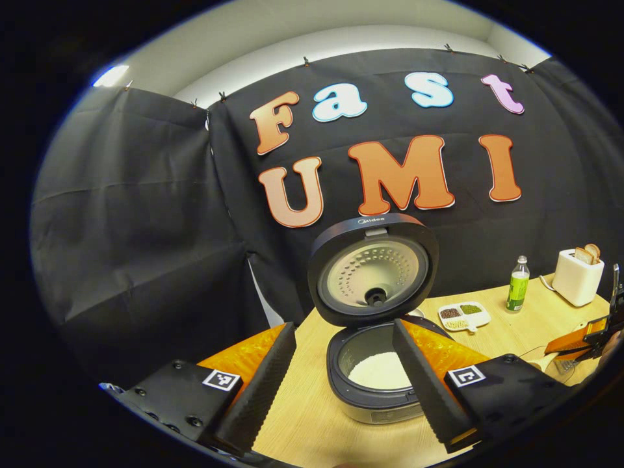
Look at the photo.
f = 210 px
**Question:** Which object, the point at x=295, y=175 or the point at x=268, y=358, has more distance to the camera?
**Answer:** point at x=295, y=175

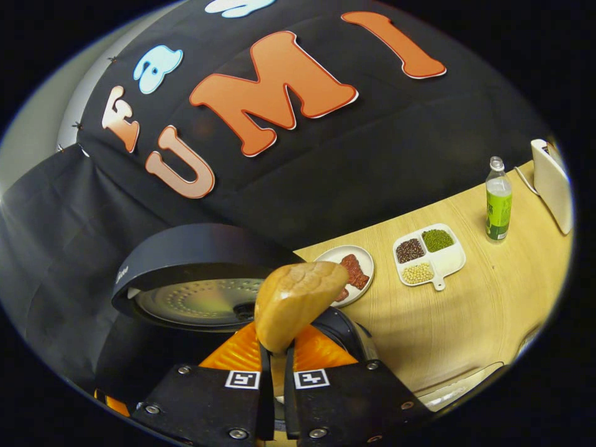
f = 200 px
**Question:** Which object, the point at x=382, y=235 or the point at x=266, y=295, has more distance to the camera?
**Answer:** point at x=382, y=235

